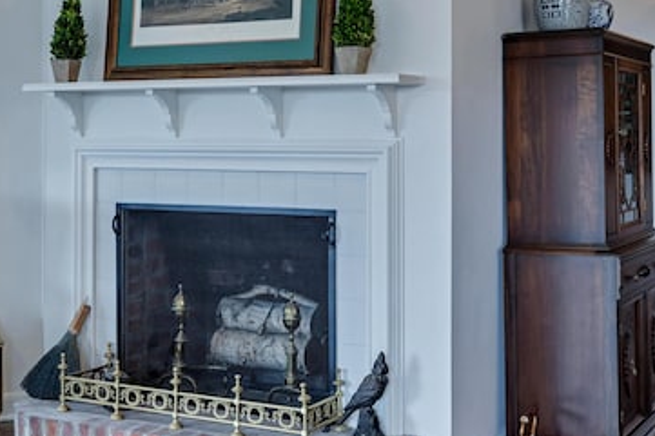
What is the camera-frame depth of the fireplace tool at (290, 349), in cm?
385.4
